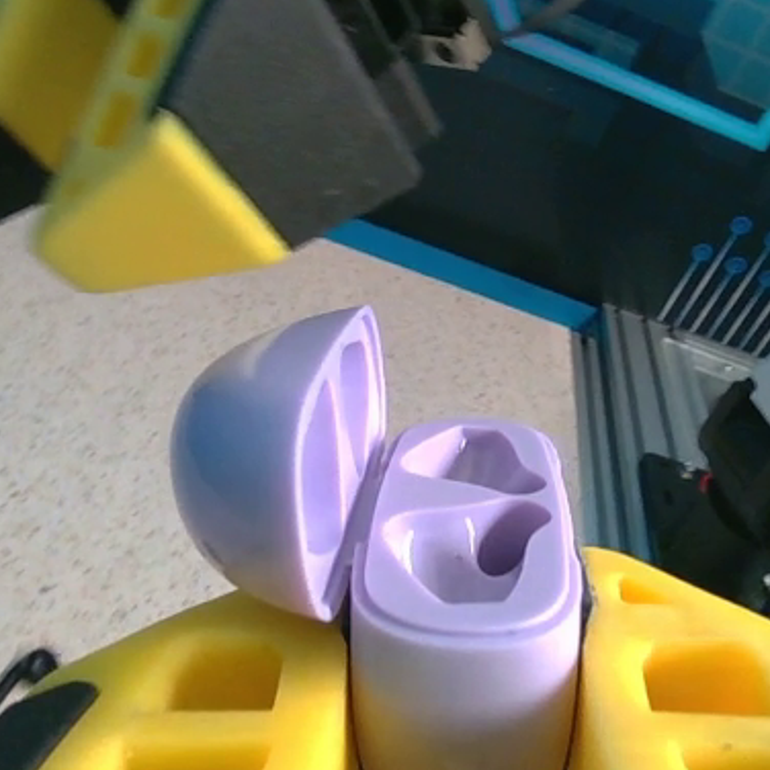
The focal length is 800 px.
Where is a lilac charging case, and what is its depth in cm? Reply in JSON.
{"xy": [465, 617], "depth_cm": 6.3}
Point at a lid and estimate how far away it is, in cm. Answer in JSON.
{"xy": [275, 453], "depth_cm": 6.4}
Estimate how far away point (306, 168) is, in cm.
14.4
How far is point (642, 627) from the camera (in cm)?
7.0
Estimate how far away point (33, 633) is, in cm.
35.8
